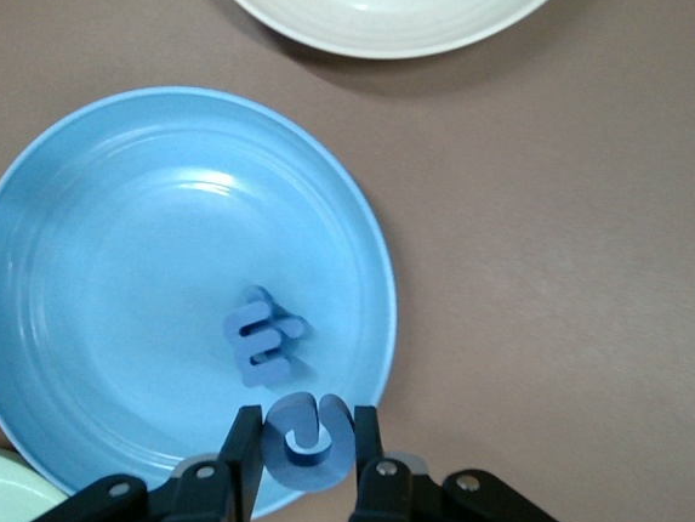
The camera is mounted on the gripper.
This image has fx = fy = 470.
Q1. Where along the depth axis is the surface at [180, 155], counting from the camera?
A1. approx. 23.9 cm

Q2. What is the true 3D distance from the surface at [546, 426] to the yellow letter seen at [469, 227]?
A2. This photo doesn't show any yellow letter.

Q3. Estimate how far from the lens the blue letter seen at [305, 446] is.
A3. approx. 14.3 cm

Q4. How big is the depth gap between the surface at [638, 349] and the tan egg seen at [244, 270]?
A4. I don't see any tan egg in this image.

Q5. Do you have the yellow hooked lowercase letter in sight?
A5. no

